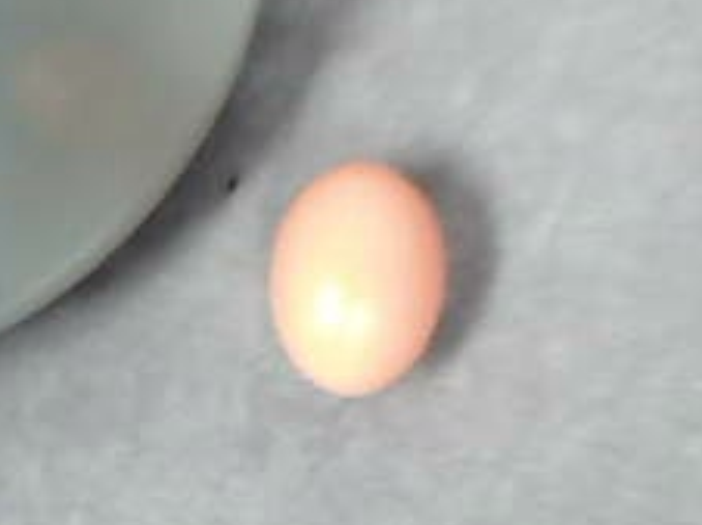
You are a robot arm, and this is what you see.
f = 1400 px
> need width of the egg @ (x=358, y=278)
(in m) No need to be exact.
0.04 meters
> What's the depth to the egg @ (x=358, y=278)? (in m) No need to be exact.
0.33 meters
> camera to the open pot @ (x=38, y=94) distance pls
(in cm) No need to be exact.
31 centimeters
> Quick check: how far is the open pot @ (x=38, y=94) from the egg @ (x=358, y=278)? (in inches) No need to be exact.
3 inches
